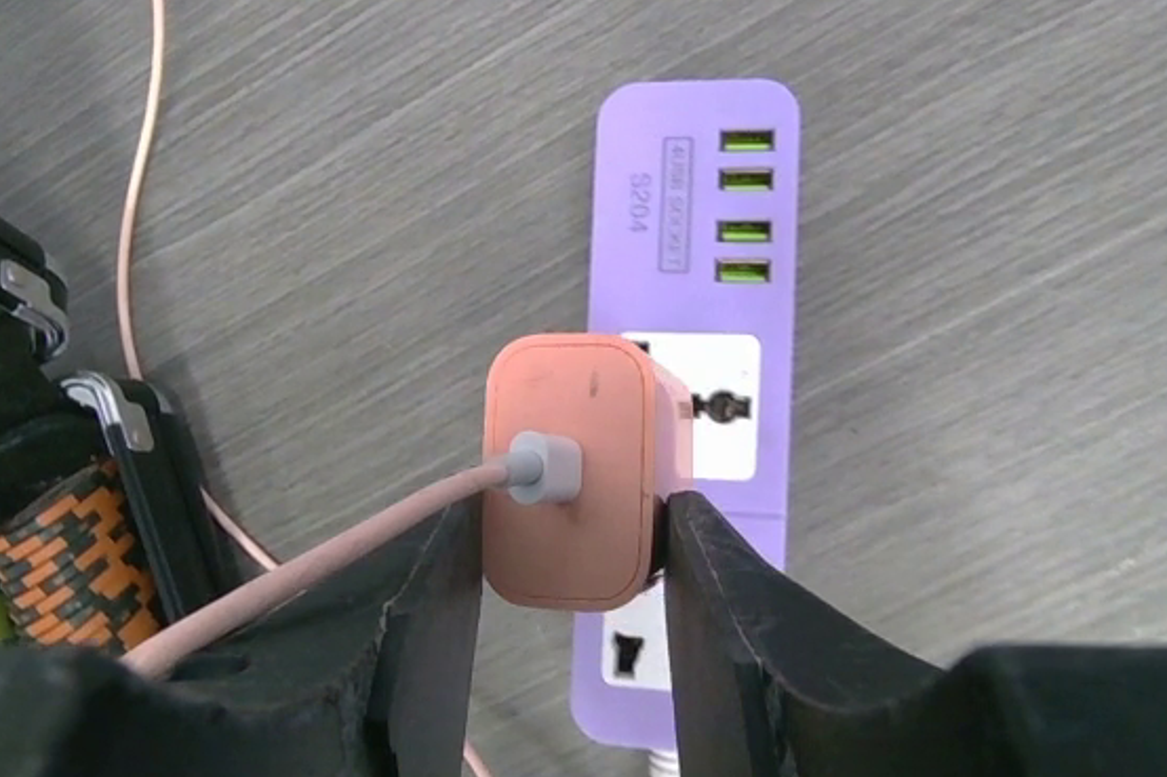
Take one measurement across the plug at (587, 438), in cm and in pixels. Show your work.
Physical size ≈ 4.1 cm
Edges: (584, 609), (590, 336)
Apparent size = √((590 - 584)² + (609 - 336)²) = 273 px
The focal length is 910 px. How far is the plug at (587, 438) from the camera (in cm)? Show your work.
Depth = focal length · physical size / apparent size = 910 · 4.1 / 273 = 13.7 cm
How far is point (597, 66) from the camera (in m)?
0.255
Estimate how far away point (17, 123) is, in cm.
29.2
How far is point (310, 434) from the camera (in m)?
0.265
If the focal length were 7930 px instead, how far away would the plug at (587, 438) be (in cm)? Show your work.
Depth = focal length · physical size / apparent size = 7930 · 4.1 / 273 = 119.1 cm
